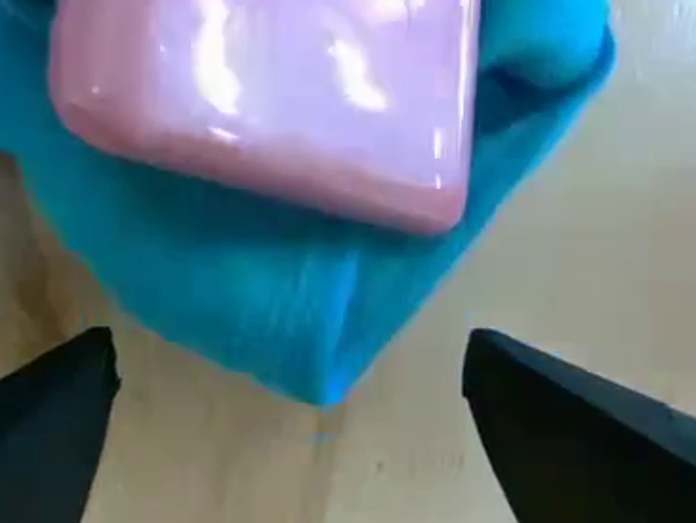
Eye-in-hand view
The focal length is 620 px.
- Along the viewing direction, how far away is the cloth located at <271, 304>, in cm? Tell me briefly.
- About 8.5 centimetres.
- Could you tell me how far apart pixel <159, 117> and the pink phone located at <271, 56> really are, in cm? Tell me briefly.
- 1.5 centimetres
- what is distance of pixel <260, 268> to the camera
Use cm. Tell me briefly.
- 8.4 centimetres from the camera.
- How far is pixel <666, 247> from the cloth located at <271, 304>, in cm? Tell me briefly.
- About 11.0 centimetres.
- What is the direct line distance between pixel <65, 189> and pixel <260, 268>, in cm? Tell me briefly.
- They're about 2.9 centimetres apart.
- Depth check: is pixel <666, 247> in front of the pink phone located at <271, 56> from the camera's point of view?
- No
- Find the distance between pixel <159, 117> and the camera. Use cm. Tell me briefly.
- I'd say 6.5 centimetres.
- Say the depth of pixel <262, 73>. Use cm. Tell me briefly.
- About 7.0 centimetres.
